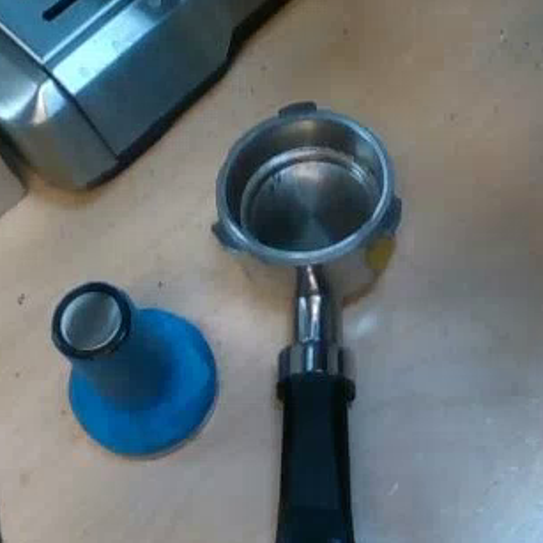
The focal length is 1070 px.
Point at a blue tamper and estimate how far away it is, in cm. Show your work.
Location: (145, 379)
Edges: (95, 439), (156, 309)
Apparent span = sqrt((156 - 95)**2 + (439 - 309)**2) = 144 px
Real span ~ 4.8 cm
Distance = focal length * real span / apparent span = 1070 * 4.8 / 144 = 35.7 cm
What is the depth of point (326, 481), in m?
0.32
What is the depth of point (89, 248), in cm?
39.7
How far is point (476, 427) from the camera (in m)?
0.35
